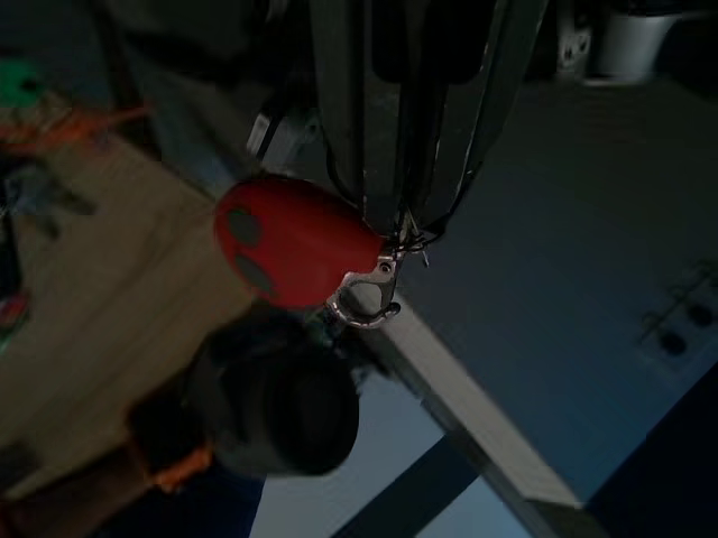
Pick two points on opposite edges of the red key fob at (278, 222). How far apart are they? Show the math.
True span ≈ 3.2 cm
Edges: (241, 184), (339, 286)
Apparent span = √((339 - 241)² + (286 - 184)²) = 141 px
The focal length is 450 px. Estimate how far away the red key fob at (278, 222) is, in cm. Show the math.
Depth = focal length × true span / apparent span = 450 × 3.2 / 141 = 10.2 cm
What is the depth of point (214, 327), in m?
0.53
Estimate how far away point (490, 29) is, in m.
0.06
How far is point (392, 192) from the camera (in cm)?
8.3
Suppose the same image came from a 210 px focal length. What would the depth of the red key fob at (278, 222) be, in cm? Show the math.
Depth = focal length × true span / apparent span = 210 × 3.2 / 141 = 4.8 cm
